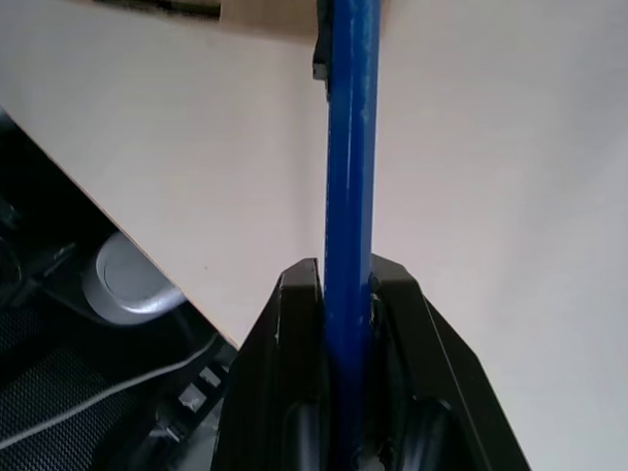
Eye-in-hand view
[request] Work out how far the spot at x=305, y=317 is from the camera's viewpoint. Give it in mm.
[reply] approximately 70 millimetres
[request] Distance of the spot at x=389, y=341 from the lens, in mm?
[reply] approximately 66 millimetres
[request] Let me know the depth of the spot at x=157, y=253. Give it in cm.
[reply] approximately 21.7 centimetres
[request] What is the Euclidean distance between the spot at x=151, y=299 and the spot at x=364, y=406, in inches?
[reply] approximately 12.7 inches
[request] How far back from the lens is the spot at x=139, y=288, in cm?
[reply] approximately 35.3 centimetres
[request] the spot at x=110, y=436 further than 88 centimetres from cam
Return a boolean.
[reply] false
